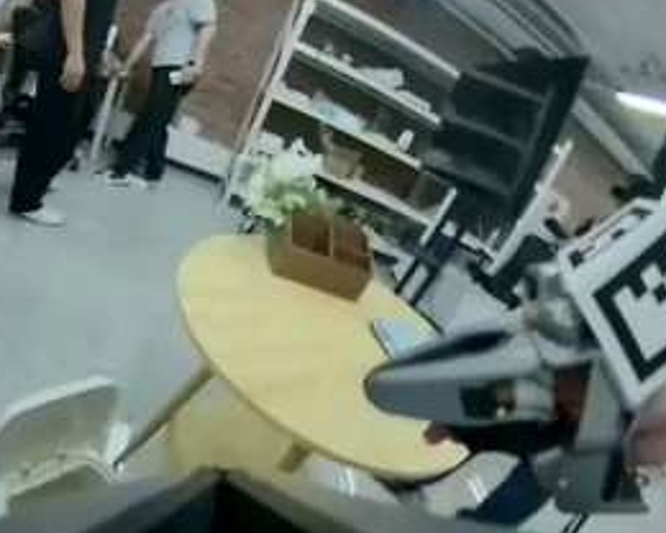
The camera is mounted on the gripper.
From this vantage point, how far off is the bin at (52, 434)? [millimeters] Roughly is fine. 405
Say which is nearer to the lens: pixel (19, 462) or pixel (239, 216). pixel (19, 462)
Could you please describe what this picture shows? A tilted view of a room with a round light wooden table holding a brown divided box and white flowers, with shelves, a large dark screen and two people standing in the background, and a grey gripper at the right.
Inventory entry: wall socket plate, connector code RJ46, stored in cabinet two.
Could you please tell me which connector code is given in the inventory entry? The code is RJ46.
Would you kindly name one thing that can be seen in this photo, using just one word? Table
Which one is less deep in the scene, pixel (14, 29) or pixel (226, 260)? pixel (226, 260)
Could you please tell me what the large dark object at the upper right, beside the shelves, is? It is a large dark screen on a stand.
